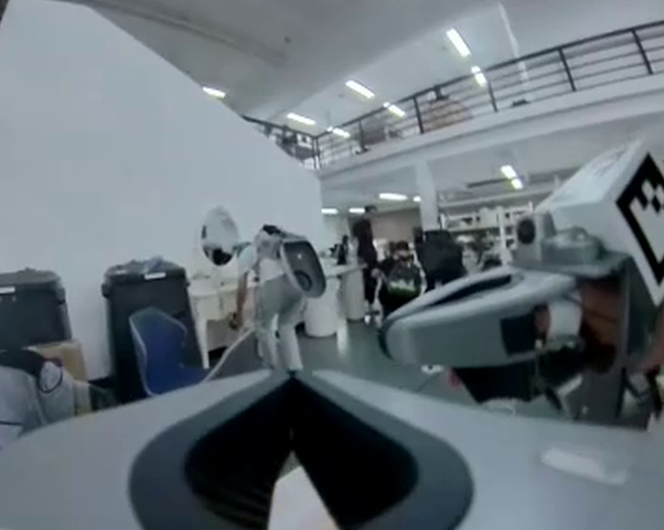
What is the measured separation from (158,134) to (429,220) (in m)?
5.17

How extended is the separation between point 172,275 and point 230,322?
107.5 centimetres

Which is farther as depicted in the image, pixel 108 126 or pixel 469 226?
pixel 469 226

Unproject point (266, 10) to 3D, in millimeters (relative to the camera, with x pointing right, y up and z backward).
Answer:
(-1371, 6061, -5104)

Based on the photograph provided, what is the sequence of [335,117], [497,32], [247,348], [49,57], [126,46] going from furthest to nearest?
[335,117] > [497,32] > [126,46] > [49,57] > [247,348]

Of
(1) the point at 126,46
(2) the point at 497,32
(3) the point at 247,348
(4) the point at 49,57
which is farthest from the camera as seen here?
(2) the point at 497,32

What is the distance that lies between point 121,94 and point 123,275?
2.05 m

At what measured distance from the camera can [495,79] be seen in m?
5.14

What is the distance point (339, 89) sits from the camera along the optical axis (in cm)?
800.8

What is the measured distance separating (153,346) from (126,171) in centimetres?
193.4

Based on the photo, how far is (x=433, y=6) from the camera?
191.19 inches

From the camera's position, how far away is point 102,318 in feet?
6.97

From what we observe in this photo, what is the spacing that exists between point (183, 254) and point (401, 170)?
515.1 cm

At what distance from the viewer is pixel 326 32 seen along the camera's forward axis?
243.35 inches

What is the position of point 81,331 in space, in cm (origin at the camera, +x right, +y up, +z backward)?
(-223.5, -66.7, -197.4)

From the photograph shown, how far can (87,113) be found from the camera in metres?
1.86

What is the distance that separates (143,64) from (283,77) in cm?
638.7

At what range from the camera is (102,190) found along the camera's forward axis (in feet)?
6.77

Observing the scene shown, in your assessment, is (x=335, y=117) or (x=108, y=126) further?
(x=335, y=117)

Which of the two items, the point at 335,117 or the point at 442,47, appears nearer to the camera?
the point at 442,47

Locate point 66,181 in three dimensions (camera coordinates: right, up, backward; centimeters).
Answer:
(-232.7, 71.3, -179.2)

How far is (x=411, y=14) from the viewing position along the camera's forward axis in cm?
516.9

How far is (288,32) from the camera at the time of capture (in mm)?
6009
